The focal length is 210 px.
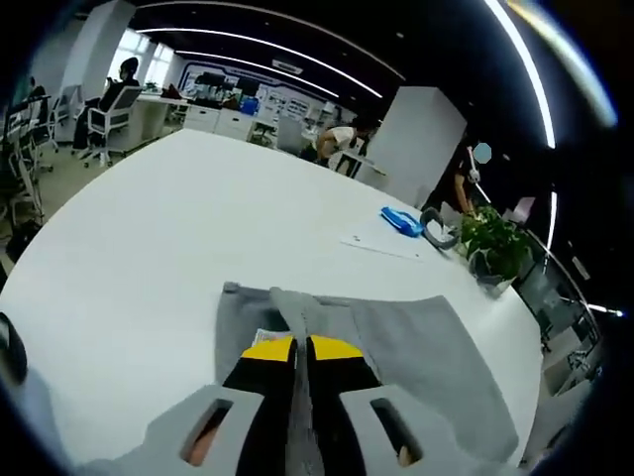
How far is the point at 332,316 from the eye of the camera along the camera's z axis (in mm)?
207

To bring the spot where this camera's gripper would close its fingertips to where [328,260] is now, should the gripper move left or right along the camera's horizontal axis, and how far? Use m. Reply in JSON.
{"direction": "right", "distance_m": 0.030}

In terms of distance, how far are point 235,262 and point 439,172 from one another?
11.077ft

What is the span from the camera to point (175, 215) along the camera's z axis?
0.762 feet

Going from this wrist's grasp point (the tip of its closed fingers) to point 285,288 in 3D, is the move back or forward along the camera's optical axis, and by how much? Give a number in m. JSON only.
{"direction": "forward", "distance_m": 0.096}

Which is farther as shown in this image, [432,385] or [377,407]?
[432,385]

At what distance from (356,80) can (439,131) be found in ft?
8.48

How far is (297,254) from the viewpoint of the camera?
0.28m

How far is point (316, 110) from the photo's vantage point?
4.98 metres

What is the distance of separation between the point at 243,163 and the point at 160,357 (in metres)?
0.51

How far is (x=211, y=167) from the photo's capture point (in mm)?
411

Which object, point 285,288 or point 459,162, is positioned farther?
point 459,162

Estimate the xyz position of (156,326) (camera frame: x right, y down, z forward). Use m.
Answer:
(-0.117, 0.065, 0.119)

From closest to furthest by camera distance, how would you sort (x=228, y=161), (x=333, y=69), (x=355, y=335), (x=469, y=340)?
(x=355, y=335), (x=469, y=340), (x=228, y=161), (x=333, y=69)

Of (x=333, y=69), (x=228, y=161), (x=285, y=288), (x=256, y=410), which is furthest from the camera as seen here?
(x=333, y=69)

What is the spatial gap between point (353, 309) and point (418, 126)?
349.9cm

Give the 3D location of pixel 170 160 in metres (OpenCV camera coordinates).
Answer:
(-0.300, -0.176, 0.360)

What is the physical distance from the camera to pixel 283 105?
4761mm

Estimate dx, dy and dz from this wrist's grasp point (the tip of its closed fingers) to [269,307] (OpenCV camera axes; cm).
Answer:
(-3.3, 0.9, 5.6)

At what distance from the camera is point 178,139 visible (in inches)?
19.58

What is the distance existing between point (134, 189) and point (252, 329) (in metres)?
0.28

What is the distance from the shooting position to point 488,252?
0.60m

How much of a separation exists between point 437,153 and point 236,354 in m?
3.54

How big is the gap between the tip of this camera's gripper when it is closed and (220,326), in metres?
0.07

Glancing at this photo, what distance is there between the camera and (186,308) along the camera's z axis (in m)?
0.15

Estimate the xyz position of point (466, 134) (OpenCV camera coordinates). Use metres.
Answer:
(2.808, -1.913, 2.599)

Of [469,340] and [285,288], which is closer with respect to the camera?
[285,288]
